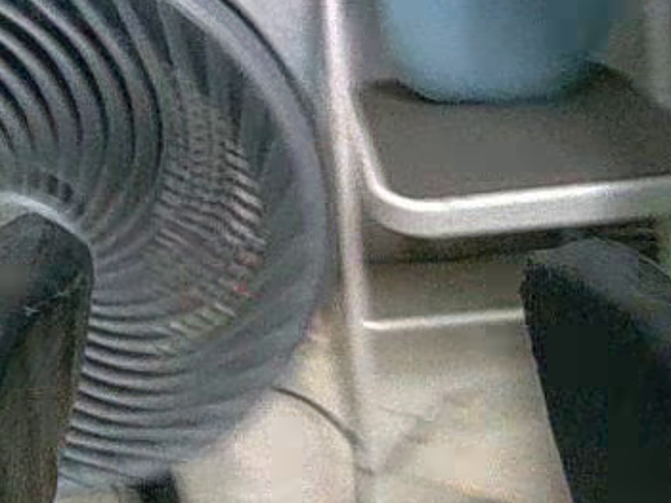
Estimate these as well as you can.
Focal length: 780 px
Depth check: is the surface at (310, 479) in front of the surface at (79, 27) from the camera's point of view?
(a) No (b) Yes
a
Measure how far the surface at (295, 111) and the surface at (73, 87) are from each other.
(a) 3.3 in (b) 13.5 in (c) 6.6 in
a
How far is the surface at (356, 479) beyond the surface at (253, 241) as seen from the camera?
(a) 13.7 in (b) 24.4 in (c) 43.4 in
b
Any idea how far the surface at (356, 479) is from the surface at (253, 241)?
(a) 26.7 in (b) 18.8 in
a
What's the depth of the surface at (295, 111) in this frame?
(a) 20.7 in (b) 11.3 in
b
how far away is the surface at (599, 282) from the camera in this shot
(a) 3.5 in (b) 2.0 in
a
